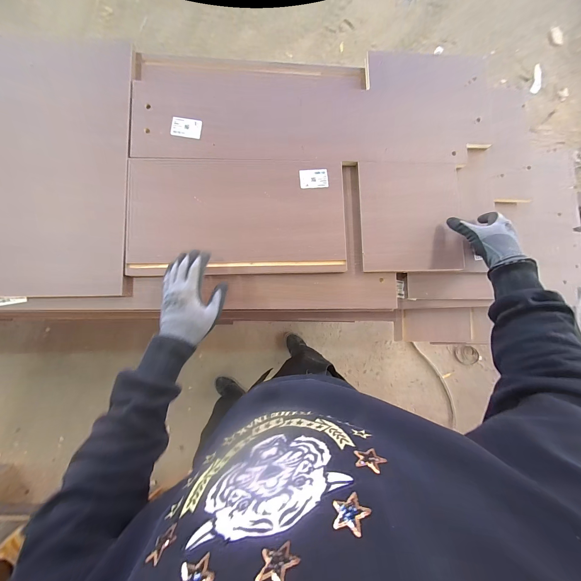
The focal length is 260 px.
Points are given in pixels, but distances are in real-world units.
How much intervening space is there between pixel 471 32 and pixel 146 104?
2399 mm

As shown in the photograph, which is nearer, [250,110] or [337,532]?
[337,532]

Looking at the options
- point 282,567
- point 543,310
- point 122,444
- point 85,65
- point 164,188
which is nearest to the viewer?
point 282,567

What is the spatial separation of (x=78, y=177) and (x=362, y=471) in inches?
54.13

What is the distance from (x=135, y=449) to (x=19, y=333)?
1489mm

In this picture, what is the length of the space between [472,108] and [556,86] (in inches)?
82.54

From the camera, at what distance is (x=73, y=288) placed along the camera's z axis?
107.6cm

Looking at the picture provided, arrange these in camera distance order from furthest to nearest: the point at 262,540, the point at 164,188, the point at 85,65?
1. the point at 85,65
2. the point at 164,188
3. the point at 262,540

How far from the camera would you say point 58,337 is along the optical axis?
132.9 cm

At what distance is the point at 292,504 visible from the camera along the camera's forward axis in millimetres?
206

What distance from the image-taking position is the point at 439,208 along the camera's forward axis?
582 mm

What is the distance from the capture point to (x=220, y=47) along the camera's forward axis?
1.585 metres

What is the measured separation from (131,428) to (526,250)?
1.010 metres

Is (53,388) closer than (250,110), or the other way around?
(250,110)

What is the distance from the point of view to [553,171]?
693 millimetres

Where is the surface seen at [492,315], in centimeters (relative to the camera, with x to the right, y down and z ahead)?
(35.1, 4.3, 44.9)

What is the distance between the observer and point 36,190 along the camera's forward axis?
0.904m

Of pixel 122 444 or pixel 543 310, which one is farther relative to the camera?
pixel 543 310

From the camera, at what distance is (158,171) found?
20.90 inches

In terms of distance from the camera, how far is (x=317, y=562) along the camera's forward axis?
161 millimetres

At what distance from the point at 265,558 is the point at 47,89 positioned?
166.0 cm

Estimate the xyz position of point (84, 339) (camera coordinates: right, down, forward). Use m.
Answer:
(-1.071, 0.256, 1.344)

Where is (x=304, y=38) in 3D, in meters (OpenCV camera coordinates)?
(0.088, -1.595, 1.632)
